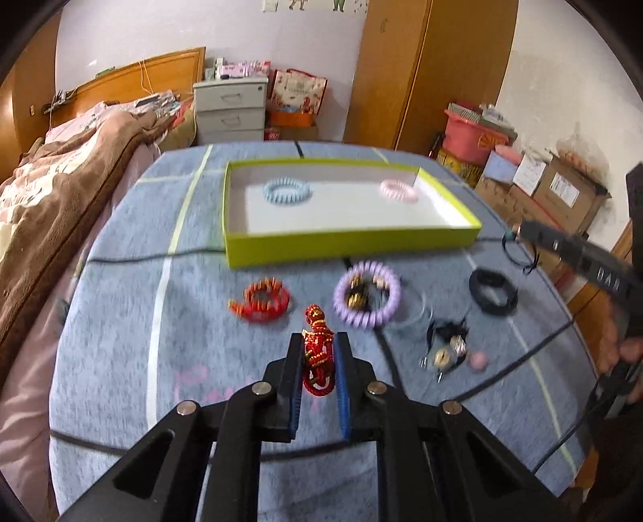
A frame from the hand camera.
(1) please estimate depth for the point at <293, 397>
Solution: Somewhere near 7.2 centimeters.
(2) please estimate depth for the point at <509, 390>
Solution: Somewhere near 14.2 centimeters.
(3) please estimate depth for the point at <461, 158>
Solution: Somewhere near 90.9 centimeters.
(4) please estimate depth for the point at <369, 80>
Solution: Somewhere near 111.8 centimeters.
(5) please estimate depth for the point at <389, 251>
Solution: Somewhere near 22.6 centimeters.
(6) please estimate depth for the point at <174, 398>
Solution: Somewhere near 11.6 centimeters.
